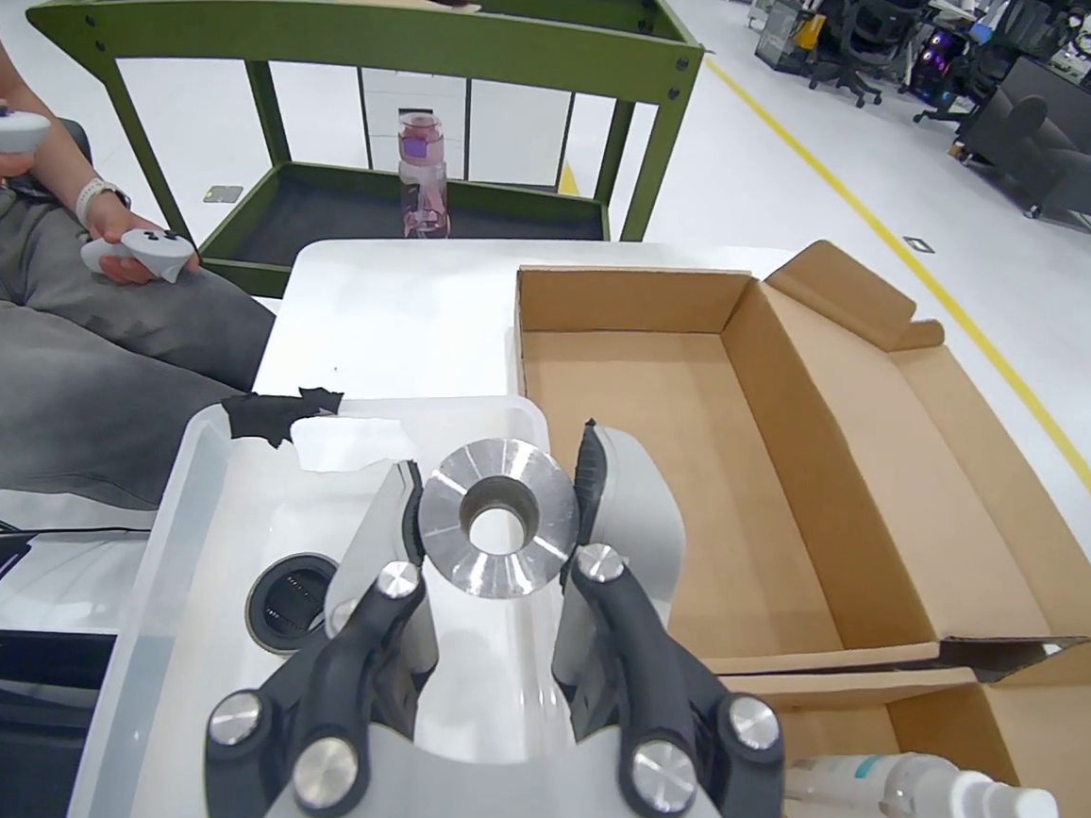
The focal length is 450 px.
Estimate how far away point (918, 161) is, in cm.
245.2
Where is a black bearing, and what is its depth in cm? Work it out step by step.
Pixel: (289, 603)
Edge pixels: (273, 653), (299, 554)
Size in the image = √((299 − 273)² + (653 − 554)²) = 102 px
Real size ≈ 4.9 cm
Depth = focal length × real size ÷ size in the image = 450 × 4.9 ÷ 102 = 21.6 cm
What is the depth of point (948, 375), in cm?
43.4
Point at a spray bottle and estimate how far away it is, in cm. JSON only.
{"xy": [908, 801], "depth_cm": 16.0}
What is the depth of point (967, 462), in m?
0.386
